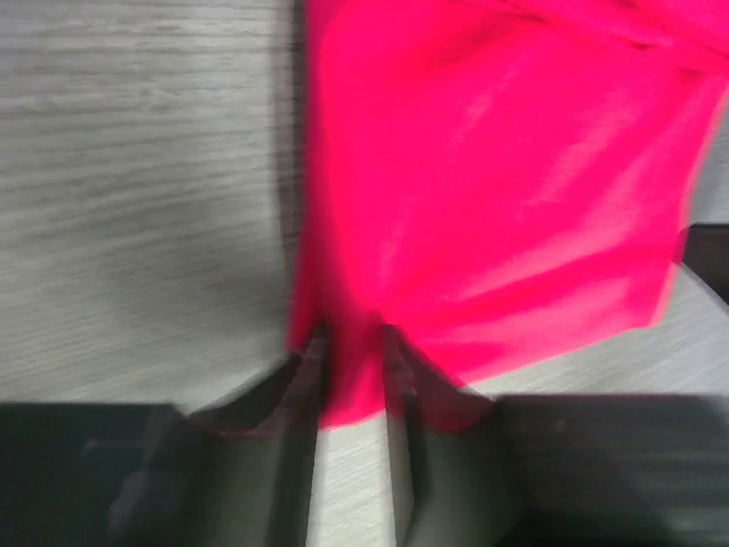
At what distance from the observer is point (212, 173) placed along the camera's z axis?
11.5 cm

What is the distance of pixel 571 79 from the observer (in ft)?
0.534

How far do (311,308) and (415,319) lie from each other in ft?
0.136

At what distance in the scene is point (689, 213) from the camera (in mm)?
244

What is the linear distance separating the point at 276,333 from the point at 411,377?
0.205 ft

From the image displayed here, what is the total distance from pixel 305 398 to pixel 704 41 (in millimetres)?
210

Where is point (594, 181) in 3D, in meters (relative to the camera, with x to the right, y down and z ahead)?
(0.096, -0.040, 0.187)

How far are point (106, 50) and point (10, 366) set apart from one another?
0.079 meters

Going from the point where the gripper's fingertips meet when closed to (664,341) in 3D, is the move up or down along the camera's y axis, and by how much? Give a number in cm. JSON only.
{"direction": "down", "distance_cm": 2.5}

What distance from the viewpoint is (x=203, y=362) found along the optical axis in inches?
5.33

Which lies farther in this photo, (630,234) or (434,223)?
(630,234)

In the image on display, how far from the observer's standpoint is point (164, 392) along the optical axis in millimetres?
133

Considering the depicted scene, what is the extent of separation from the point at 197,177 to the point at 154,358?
53 millimetres

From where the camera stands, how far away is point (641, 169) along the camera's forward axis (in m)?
0.196

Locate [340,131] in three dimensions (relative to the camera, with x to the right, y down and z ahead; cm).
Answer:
(-0.7, -4.2, 13.1)

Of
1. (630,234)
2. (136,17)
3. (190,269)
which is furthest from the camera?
(630,234)

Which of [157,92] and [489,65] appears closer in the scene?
[157,92]

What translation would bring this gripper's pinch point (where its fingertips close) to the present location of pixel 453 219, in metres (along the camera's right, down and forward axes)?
(0.035, -0.039, 0.013)

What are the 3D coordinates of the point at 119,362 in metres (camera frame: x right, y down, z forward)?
(-0.068, 0.024, 0.123)

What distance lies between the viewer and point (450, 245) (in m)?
0.166

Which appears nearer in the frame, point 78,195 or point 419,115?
point 78,195

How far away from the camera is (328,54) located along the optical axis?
0.119 metres

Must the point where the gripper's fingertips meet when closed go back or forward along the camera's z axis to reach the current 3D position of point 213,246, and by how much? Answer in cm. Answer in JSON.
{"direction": "back", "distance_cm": 2.6}

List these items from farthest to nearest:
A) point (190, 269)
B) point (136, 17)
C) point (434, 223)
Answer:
1. point (434, 223)
2. point (190, 269)
3. point (136, 17)

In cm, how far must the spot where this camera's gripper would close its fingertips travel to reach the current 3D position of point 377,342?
2.9

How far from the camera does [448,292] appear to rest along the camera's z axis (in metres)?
0.170

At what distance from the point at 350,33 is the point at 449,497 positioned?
0.387 feet
